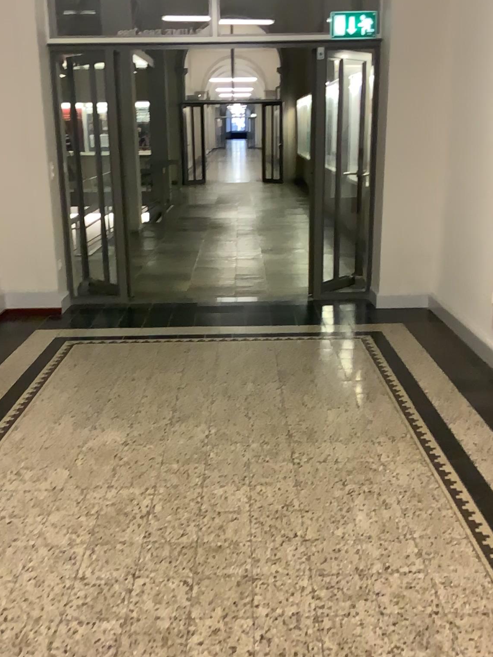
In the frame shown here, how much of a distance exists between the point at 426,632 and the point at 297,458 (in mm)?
1171

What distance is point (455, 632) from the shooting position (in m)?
2.11

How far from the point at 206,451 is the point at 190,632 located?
1.19 m

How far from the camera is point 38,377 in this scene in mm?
4166

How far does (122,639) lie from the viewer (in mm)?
2092

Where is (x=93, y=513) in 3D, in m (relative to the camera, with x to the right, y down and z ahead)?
(-0.60, 0.73, 2.74)

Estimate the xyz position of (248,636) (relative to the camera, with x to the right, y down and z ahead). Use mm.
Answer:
(6, 919, 2101)

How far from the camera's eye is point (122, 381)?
4.11m

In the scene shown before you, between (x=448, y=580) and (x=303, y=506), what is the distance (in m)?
0.65

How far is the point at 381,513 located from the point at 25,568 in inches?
52.7

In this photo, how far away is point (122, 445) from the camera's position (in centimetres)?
332

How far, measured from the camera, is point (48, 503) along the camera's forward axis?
2.81 m

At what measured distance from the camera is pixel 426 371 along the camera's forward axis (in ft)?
13.8

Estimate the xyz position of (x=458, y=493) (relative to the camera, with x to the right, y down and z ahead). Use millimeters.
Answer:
(876, 681, 2867)

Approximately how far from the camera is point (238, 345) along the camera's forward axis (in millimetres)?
4720

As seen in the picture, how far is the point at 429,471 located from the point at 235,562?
1.06 m

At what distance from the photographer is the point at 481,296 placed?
4.35 metres
